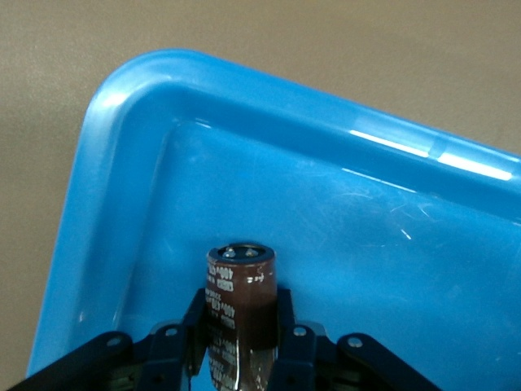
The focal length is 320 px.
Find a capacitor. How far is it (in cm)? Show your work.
Location: (238, 314)
Edges: (207, 317), (276, 315)
Apparent size = √((276 - 207)² + (317 - 315)²) = 69 px
Real size ≈ 3.0 cm
Depth = focal length · real size / apparent size = 320 · 3.0 / 69 = 13.9 cm
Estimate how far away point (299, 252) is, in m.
0.156
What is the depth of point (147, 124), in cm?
13.0
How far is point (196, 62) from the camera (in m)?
0.113
